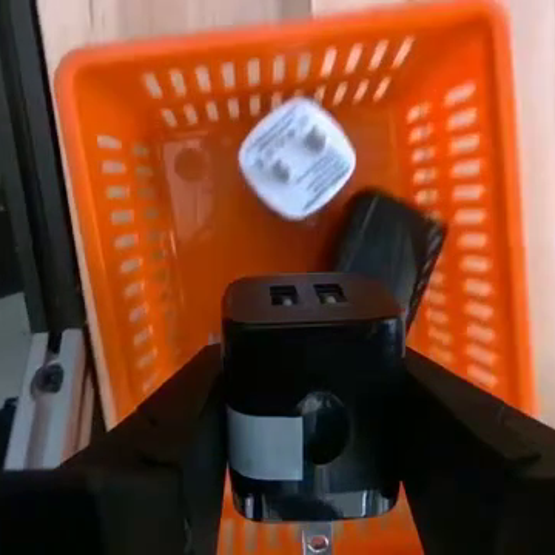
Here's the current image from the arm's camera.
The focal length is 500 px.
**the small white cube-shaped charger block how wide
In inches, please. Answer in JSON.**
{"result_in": 1.2}

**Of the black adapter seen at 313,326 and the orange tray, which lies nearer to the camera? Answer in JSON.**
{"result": "black adapter"}

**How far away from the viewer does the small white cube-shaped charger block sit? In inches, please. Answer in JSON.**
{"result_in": 5.8}

